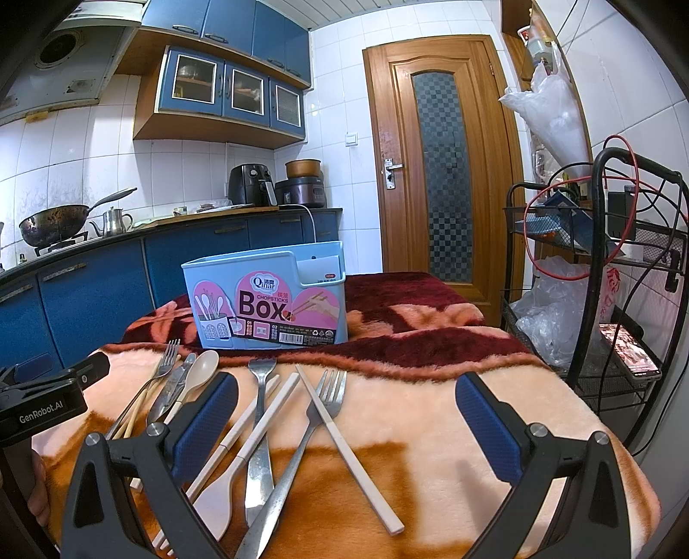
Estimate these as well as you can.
Between the brown wooden door near column 444, row 164 and the plush blanket near column 431, row 413, what's the distance in meters?
=> 1.44
distance from the surface at column 364, row 132 to the surface at column 299, row 253 in meters?
=> 1.48
Which is closer: the plush blanket near column 431, row 413, the surface at column 197, row 201?
=> plush blanket near column 431, row 413
Where along the depth axis is the brown wooden door near column 444, row 164, counting from the camera in meters?
=> 1.24
The surface at column 436, row 253 — depth in meters?
=> 1.42
Report the depth value at the surface at column 299, row 253. In meters, please.
=> 0.32
At what distance from the camera does the surface at column 364, row 132 appear in meters?
=> 1.41
I need the depth offset of the surface at column 491, row 293 relative to the surface at column 337, row 310, please. In meters, please.
=> 1.07
